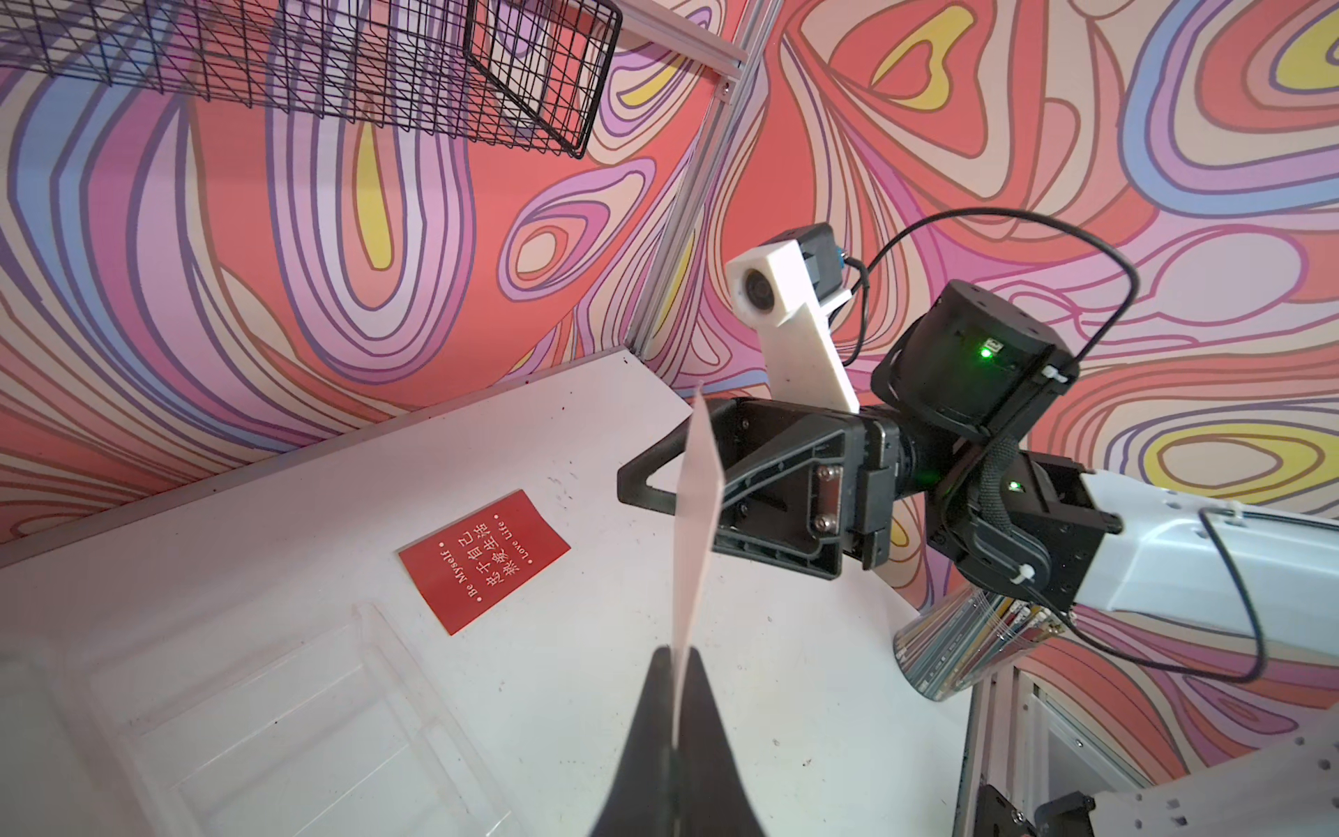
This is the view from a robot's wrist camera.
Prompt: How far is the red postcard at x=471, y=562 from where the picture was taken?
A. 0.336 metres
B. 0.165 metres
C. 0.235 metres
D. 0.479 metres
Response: D

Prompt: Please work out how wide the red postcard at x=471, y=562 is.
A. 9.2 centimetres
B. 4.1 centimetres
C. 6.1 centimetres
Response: A

